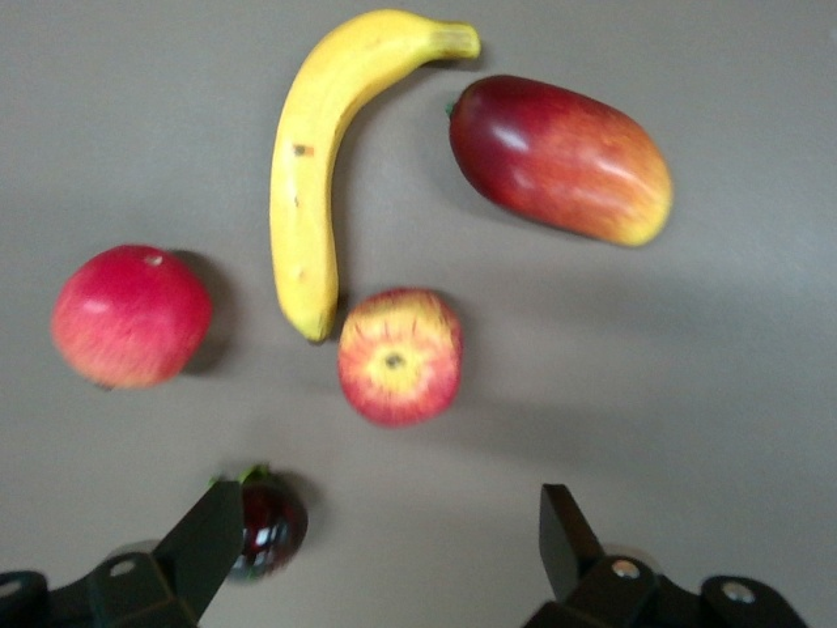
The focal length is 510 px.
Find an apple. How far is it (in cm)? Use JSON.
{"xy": [399, 349], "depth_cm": 25.0}
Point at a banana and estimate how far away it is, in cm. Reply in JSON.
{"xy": [379, 46], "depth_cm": 26.1}
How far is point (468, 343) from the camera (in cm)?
31.1
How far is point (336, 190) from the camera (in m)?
0.30
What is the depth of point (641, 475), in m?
0.32
